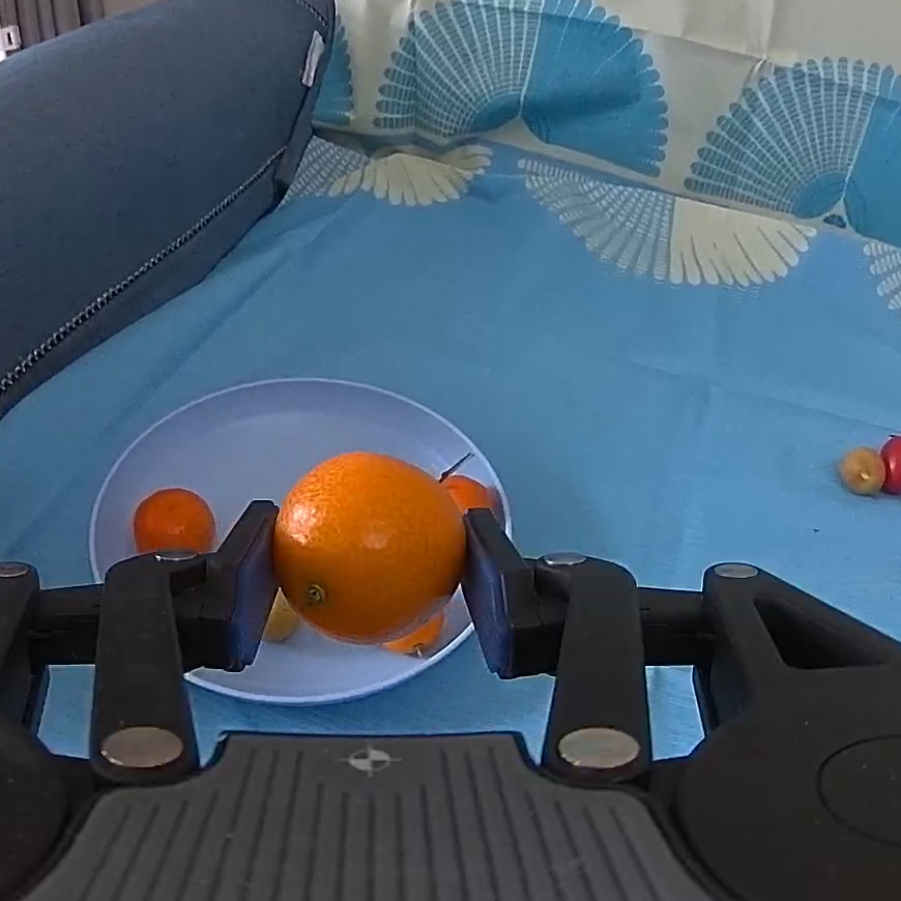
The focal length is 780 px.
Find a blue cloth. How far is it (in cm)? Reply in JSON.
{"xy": [660, 425], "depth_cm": 44.3}
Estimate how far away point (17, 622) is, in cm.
7.7
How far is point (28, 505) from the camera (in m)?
0.371
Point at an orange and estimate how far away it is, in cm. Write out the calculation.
Location: (372, 536)
Opposite edges: (350, 641), (387, 457)
Size in the image = sqrt((387 - 350)^2 + (641 - 457)^2) = 188 px
Actual size ≈ 3.2 cm
Distance = focal length * actual size / size in the image = 780 * 3.2 / 188 = 13.3 cm
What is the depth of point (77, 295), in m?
0.464
